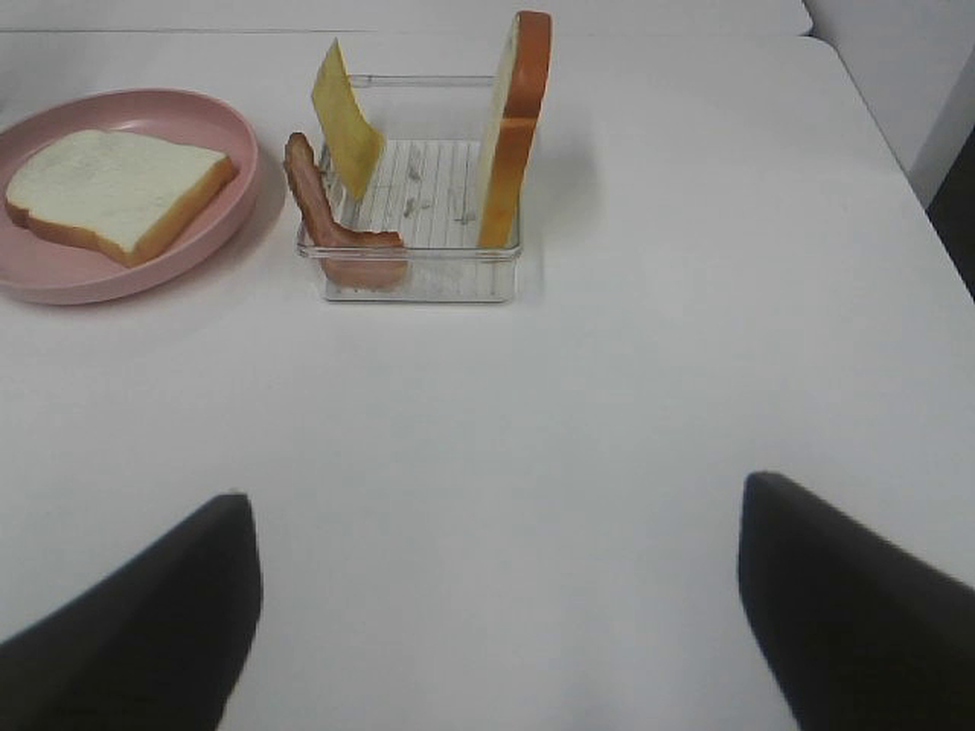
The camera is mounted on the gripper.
Question: Is the pinched strip at (x=370, y=273) found on the right side of the jaws from the camera's view?
Answer: Nope

Question: Tell me the distance from the camera to the pinched strip at (x=370, y=273). Measure in inches.
Answer: Depth: 18.2 in.

